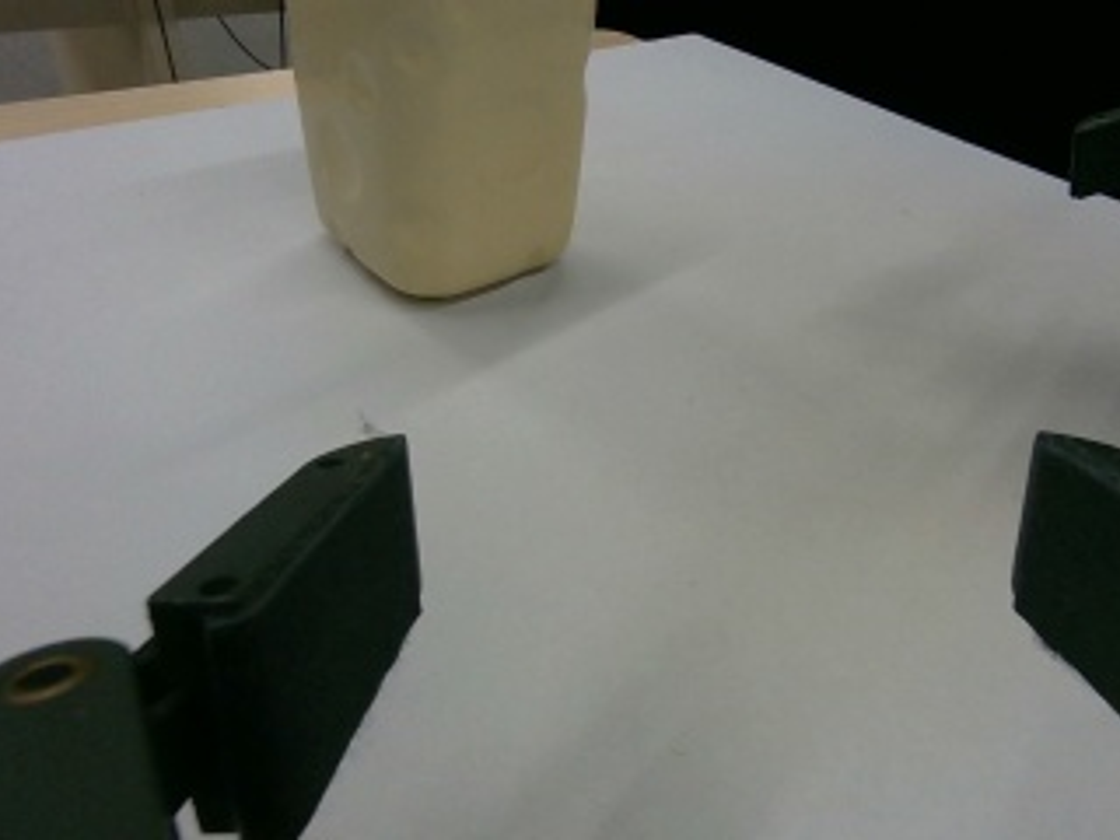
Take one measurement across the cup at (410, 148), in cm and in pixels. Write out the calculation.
Real size: about 9.9 cm
Endpoints: (306, 148), (579, 148)
Size in the image = 579 - 306 = 273 px
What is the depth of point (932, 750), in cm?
18.3
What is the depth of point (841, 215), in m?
0.413
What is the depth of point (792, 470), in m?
0.252
